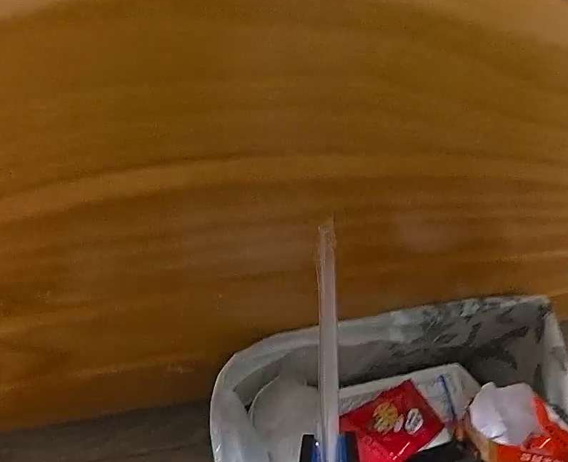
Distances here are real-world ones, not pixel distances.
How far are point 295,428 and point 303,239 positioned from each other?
15.7cm

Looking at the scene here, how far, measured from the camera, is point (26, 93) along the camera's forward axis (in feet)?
0.331

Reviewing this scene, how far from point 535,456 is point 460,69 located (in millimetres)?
268

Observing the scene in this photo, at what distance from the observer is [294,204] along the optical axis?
170 millimetres

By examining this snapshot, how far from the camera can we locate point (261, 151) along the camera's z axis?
0.144 m

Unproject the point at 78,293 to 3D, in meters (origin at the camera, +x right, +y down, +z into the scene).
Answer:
(-0.091, 0.023, 0.179)

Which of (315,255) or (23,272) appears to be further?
(315,255)

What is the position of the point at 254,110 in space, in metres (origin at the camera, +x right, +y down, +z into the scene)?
(-0.009, -0.037, 0.130)

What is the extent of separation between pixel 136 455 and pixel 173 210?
12.93 inches

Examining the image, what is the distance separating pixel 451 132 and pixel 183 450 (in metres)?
0.374

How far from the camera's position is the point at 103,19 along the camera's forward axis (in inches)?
3.69

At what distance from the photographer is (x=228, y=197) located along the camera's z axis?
158mm

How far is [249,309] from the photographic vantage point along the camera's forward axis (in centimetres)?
23.1

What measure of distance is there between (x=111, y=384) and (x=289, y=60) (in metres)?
0.247

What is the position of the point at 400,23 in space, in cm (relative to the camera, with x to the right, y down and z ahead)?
(3.1, -6.1, 11.4)

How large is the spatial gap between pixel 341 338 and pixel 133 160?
0.597ft

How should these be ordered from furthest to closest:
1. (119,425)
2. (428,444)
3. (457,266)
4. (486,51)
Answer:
1. (119,425)
2. (428,444)
3. (457,266)
4. (486,51)

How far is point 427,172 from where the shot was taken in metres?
0.171

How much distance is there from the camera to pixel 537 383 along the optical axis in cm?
30.0

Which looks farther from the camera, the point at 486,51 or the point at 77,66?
the point at 486,51

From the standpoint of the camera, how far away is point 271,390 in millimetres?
285

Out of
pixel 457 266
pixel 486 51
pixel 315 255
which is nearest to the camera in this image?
pixel 486 51

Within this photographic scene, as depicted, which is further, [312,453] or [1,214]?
[1,214]
